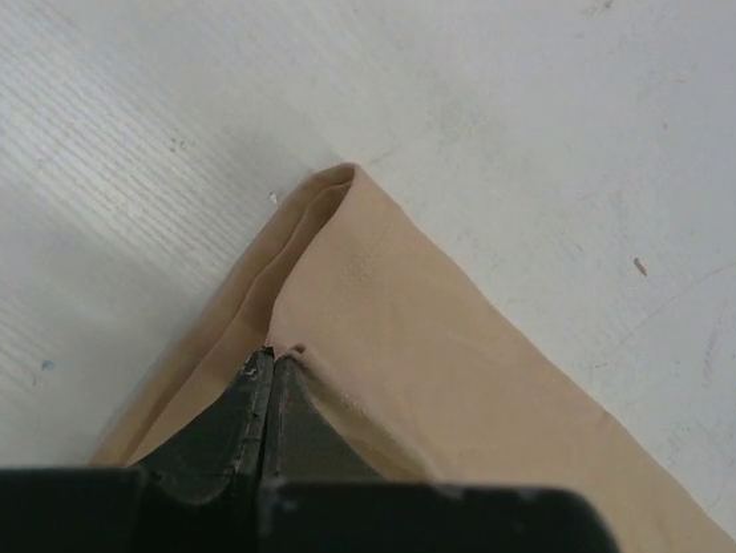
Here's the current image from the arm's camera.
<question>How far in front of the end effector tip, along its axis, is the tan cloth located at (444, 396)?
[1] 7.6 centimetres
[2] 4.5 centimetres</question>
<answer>[2]</answer>
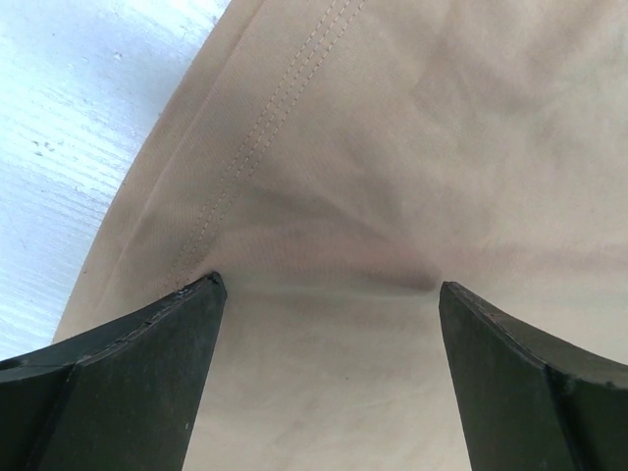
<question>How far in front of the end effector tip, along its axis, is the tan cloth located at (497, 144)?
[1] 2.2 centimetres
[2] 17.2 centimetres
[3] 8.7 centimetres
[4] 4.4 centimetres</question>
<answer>[4]</answer>
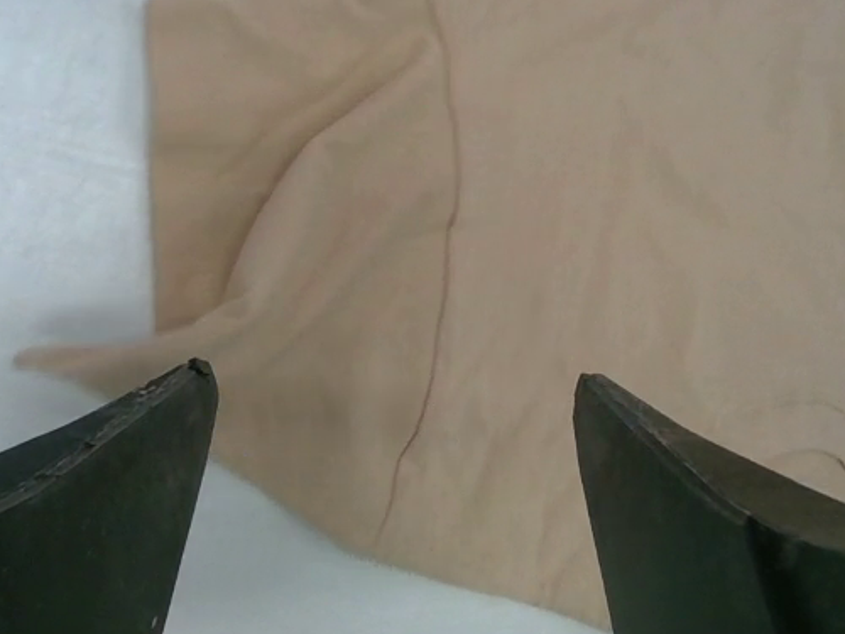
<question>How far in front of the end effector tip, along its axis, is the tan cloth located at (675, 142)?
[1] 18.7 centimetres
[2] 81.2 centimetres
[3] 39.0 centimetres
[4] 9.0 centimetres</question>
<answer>[1]</answer>
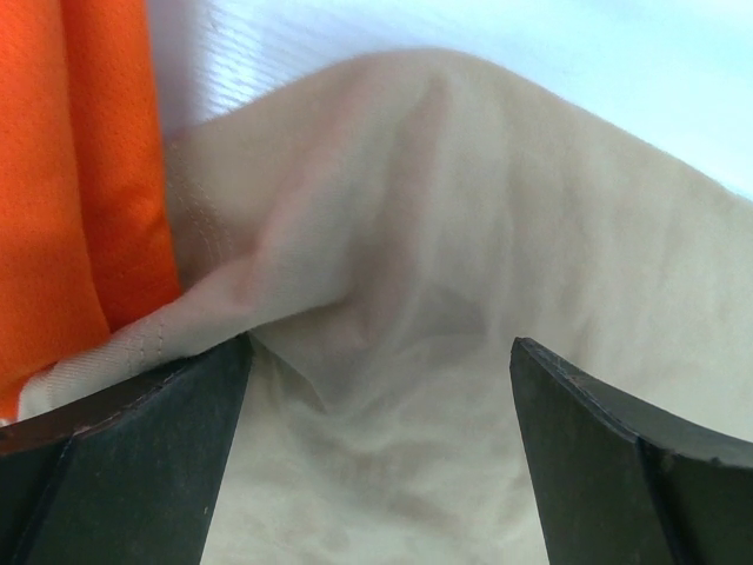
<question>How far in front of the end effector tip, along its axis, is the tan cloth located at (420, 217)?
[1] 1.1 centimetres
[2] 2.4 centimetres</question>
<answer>[2]</answer>
